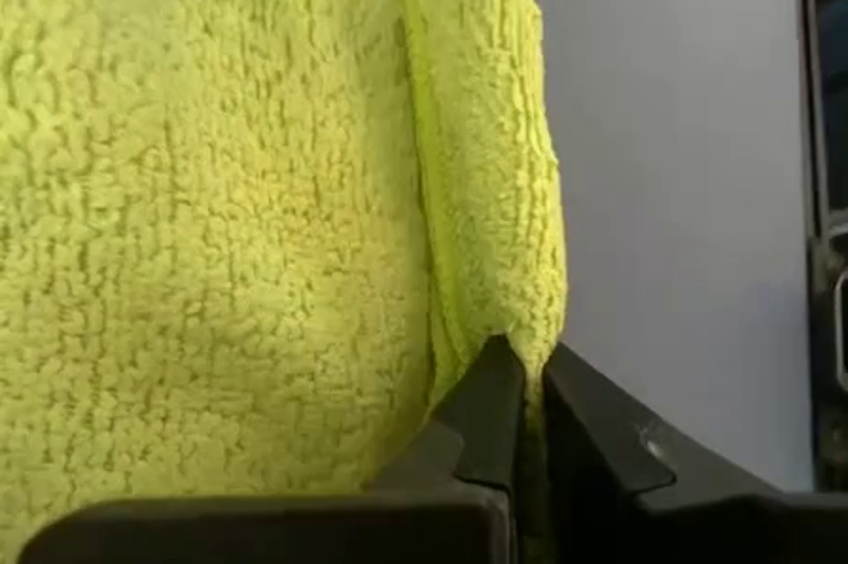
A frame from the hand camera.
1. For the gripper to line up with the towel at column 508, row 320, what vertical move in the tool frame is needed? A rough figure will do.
0.01 meters up.
